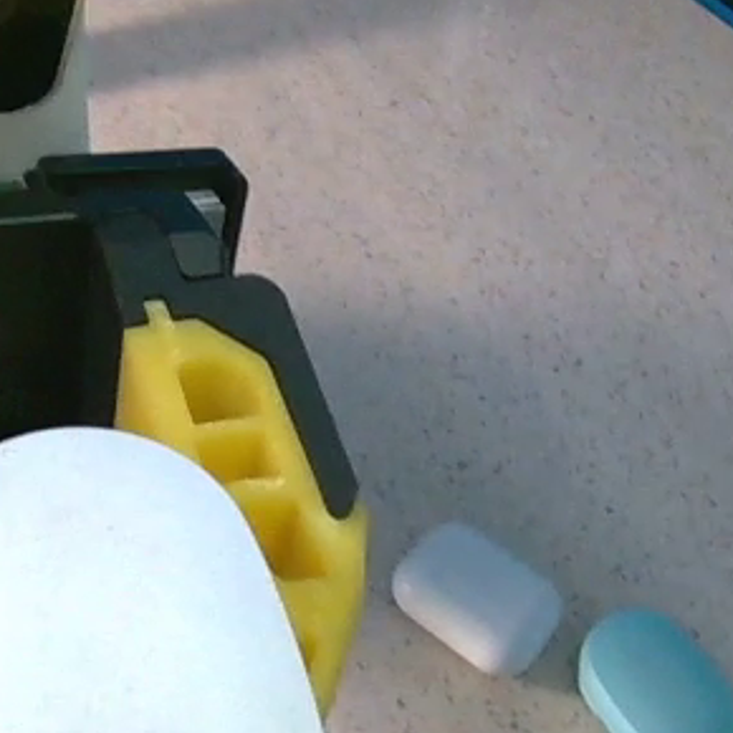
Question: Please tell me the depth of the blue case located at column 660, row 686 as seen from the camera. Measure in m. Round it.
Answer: I'd say 0.34 m.

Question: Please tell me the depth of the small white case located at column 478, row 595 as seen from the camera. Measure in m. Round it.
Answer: I'd say 0.36 m.

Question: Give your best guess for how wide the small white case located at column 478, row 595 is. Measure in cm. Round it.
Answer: I'd say 4 cm.

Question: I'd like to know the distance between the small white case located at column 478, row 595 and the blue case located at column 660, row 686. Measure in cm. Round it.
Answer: Roughly 7 cm in a straight line.

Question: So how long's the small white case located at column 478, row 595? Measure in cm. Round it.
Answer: I'd guess 6 cm.

